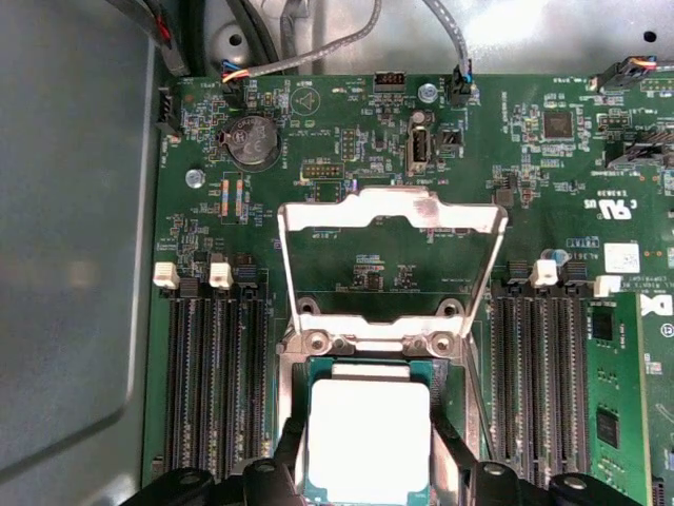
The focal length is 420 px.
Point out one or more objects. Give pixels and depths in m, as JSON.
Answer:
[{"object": "cpu cover", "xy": [348, 216], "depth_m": 0.112}]

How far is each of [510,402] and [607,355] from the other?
0.121ft

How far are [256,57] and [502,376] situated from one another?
16.9 cm

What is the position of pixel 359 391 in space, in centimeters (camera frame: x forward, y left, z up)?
(14.4, -0.8, -4.6)

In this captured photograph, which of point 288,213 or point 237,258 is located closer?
point 288,213

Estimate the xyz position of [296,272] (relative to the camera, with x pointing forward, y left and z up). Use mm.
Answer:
(165, 16, -6)

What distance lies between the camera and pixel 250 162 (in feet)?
0.541

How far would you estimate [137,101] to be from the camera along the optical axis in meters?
0.160

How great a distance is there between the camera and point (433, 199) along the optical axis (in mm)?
106

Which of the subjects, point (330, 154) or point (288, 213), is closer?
point (288, 213)

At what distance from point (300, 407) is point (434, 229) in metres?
0.087

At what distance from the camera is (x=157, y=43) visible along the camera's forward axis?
0.153m

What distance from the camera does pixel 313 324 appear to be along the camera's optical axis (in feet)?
0.500

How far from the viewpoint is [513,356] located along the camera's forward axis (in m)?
0.156

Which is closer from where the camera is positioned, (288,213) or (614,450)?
(288,213)

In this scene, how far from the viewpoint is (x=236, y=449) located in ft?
0.515

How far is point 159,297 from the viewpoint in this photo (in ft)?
0.533

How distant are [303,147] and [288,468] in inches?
4.64
